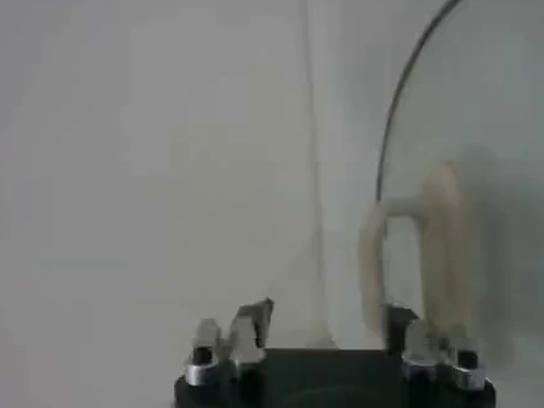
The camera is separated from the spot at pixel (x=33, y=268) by 53.1 centimetres.
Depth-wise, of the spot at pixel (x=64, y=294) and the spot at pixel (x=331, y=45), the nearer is the spot at pixel (x=331, y=45).
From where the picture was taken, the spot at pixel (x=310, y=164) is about 54.7 centimetres away.
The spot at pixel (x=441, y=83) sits 22.8 centimetres from the camera.
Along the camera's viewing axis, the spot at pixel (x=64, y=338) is 54.5 centimetres out.
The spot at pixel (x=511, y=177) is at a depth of 18.3 centimetres.
